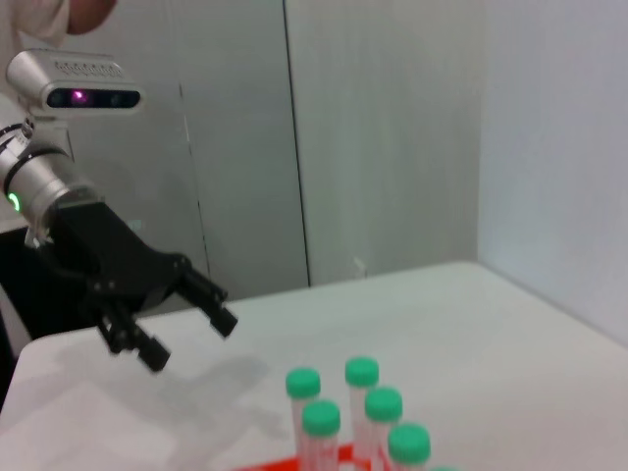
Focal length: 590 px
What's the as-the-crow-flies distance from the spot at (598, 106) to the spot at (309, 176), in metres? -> roughly 1.242 m
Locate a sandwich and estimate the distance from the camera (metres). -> No sandwich in view, so I can't say.
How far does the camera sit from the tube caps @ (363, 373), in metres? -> roughly 0.348 m
